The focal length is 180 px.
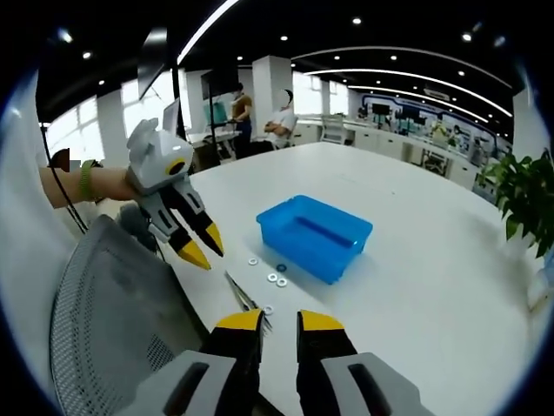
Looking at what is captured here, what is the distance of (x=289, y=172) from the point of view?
0.656 metres

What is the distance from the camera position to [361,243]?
9.60 inches

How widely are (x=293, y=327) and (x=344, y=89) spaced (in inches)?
292.96

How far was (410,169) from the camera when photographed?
74.8cm

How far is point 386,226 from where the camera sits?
0.356 meters

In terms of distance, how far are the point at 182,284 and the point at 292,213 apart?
24.9cm

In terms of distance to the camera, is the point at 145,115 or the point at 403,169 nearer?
the point at 403,169

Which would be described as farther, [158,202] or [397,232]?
[397,232]

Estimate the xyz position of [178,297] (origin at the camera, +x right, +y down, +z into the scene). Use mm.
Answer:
(-162, 143, 243)

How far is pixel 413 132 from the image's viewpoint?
12.705 ft

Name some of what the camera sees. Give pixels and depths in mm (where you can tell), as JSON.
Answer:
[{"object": "tweezers", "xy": [248, 302], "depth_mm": 226}, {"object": "grey mesh chair", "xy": [120, 321]}]

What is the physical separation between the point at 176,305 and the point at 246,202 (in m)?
0.307

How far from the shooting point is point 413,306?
0.184 m

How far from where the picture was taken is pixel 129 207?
2.774ft

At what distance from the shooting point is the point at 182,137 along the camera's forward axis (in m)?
0.796

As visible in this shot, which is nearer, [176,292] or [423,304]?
[423,304]

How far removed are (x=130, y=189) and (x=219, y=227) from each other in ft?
0.720

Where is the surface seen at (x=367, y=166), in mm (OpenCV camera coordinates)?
(400, -190, 734)
